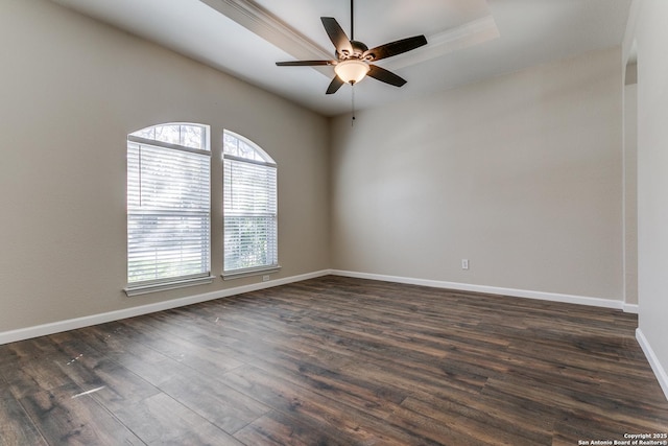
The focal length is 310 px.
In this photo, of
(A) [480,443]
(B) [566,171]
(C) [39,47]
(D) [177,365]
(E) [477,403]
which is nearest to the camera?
(A) [480,443]

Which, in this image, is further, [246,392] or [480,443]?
[246,392]

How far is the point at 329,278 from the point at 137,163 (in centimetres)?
341

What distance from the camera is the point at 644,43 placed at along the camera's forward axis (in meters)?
2.33

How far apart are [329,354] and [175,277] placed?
7.52ft

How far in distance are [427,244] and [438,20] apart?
2.93 m

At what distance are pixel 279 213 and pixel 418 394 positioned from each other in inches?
145

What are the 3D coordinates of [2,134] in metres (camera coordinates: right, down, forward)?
(-2.73, -0.73, 2.59)

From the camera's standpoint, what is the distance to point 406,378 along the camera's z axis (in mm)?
2004

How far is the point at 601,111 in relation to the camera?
359 centimetres

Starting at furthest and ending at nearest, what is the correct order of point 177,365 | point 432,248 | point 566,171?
1. point 432,248
2. point 566,171
3. point 177,365

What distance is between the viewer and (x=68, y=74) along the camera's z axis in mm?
2934

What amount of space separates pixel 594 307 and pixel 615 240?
785mm

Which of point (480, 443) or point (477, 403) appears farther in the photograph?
point (477, 403)

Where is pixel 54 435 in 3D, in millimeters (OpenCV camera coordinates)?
(-1323, 1004, 1489)

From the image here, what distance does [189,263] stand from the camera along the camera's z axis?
3859 mm

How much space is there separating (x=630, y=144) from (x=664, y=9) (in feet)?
6.53

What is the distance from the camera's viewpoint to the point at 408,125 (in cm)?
503

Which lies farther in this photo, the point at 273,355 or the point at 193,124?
the point at 193,124

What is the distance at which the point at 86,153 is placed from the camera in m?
3.04

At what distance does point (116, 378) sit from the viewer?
2018 millimetres

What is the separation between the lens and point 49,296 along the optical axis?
2.83 m

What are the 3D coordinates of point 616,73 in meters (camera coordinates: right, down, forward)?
(3.16, -1.67, 3.52)
